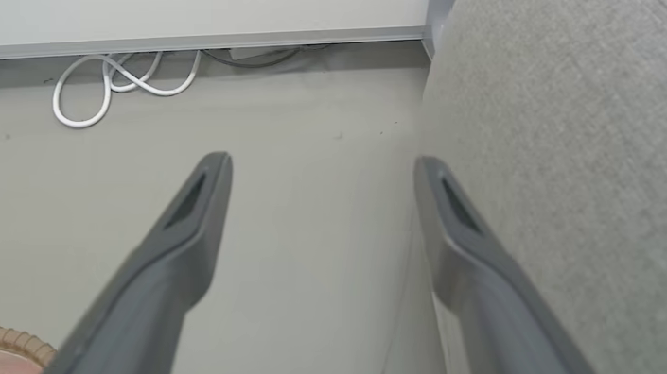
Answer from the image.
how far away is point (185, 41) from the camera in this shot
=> Estimated at 59.9 cm.
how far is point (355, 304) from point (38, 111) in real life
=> Best guess: 50.4 cm.
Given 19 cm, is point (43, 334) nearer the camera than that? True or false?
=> False.
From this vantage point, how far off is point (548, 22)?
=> Point (548, 22) sits about 18.2 cm away.
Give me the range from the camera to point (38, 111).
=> Approximately 61.5 cm.
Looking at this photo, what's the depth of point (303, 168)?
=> That's 55.4 cm.
